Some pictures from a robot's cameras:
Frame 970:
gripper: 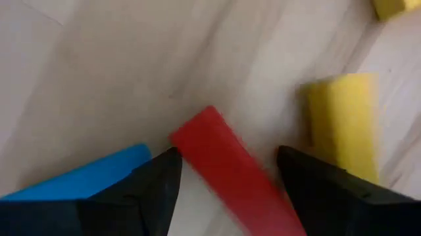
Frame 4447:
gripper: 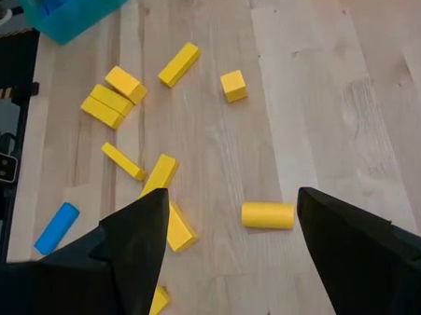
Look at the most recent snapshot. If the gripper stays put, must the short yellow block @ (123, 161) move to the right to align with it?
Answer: Yes.
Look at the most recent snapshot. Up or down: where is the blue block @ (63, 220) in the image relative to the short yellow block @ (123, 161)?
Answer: Down.
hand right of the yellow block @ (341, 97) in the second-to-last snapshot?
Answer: No.
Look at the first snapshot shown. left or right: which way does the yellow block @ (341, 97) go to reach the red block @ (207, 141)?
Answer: Left.
